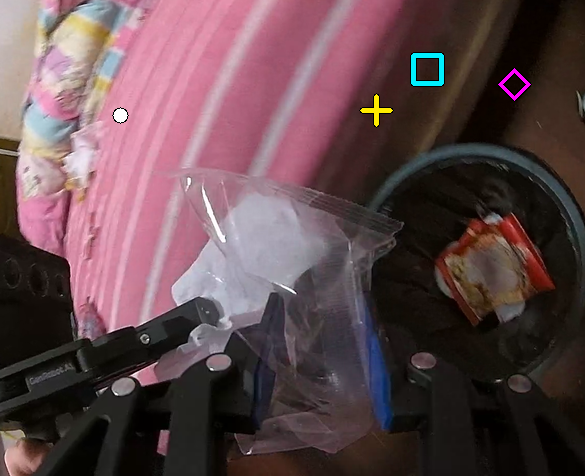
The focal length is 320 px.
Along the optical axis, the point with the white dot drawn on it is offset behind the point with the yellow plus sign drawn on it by 193 millimeters.
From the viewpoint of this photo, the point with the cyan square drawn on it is 298 millimeters away.
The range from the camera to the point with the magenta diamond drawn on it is 478 millimeters.
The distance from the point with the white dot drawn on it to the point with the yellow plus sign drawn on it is 451 millimeters.
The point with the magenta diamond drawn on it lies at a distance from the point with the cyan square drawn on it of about 373 millimeters.
